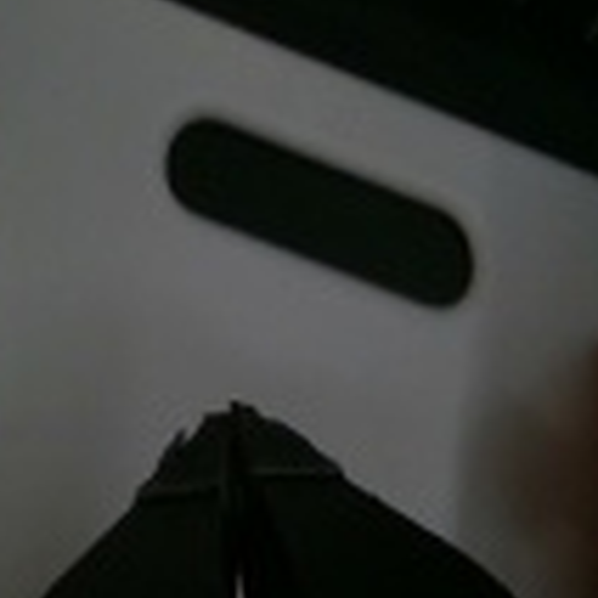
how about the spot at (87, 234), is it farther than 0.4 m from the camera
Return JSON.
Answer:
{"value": false}
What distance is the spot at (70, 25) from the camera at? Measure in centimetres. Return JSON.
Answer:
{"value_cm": 25.0}
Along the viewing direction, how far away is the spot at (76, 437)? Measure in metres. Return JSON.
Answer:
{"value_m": 0.215}
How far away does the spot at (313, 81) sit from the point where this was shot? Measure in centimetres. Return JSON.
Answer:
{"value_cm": 26.7}
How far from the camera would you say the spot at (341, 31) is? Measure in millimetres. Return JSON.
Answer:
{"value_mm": 278}
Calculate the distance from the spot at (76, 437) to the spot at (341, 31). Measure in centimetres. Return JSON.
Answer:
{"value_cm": 12.7}
